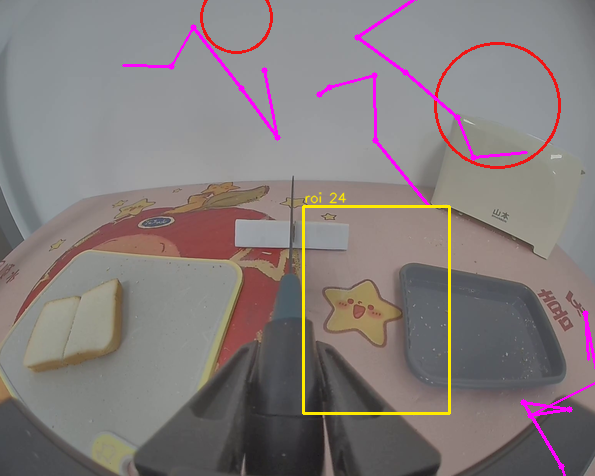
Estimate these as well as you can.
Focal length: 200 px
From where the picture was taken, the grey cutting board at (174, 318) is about 124 millimetres away.
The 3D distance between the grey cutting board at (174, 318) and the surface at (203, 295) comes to 28 millimetres.
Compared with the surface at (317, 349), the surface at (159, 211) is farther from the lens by 202 millimetres.
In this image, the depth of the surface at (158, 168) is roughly 356 millimetres.
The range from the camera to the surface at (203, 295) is 144 millimetres.
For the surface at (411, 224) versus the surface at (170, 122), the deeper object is the surface at (170, 122).
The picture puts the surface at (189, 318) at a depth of 125 millimetres.
